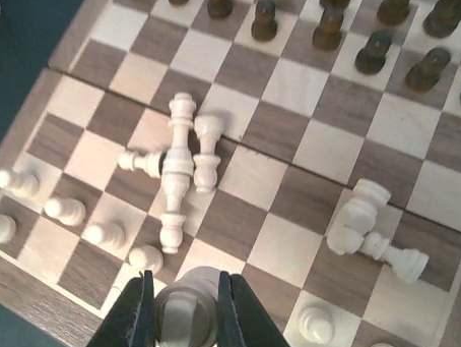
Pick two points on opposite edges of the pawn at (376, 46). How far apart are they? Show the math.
Real span ≈ 2.6 cm
Edges: (364, 72), (385, 30)
Apparent span = √((385 − 364)² + (72 − 30)²) = 47 px
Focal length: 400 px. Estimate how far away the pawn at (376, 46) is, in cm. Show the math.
Depth = focal length × real span ÷ apparent span = 400 × 2.6 ÷ 47 = 22.1 cm
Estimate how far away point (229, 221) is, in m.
0.217
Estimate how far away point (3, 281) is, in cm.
23.6
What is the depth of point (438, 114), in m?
0.210
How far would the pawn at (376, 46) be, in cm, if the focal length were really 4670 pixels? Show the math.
Depth = focal length × real span ÷ apparent span = 4670 × 2.6 ÷ 47 = 258.3 cm
